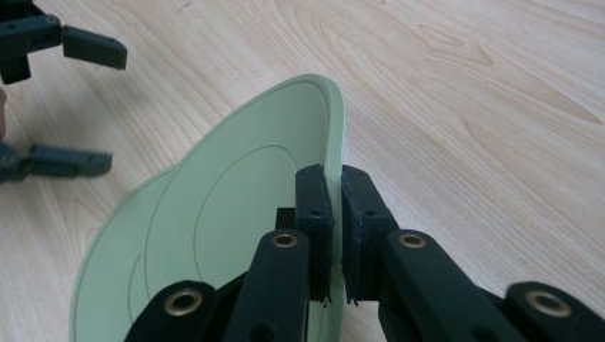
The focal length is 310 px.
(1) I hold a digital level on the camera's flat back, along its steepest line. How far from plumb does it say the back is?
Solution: 64°
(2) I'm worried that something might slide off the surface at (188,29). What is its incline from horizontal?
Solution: 0°
